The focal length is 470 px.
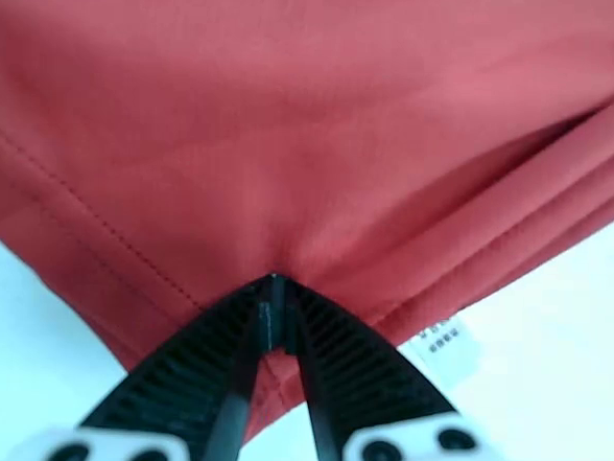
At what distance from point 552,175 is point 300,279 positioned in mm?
79

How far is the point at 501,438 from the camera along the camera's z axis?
15.2 cm

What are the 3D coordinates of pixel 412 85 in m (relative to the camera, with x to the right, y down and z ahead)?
(0.027, -0.038, 0.122)

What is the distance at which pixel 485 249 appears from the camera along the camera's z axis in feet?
0.453

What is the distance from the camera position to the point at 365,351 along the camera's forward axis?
10.0 centimetres

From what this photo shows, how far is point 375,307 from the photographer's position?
0.449 feet

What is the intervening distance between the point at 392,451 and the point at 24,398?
0.113 meters

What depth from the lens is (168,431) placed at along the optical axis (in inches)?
3.14

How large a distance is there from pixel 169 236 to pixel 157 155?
0.021 meters

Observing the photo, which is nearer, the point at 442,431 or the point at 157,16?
the point at 442,431

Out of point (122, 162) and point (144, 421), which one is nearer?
point (144, 421)

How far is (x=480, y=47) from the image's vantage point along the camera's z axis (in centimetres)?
12.3

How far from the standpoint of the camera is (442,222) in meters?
0.137

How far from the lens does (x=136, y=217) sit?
4.75 inches

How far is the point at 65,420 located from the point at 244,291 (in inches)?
2.76

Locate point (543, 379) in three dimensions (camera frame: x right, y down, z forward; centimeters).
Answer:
(7.0, 4.4, 14.0)

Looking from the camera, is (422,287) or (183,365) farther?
(422,287)

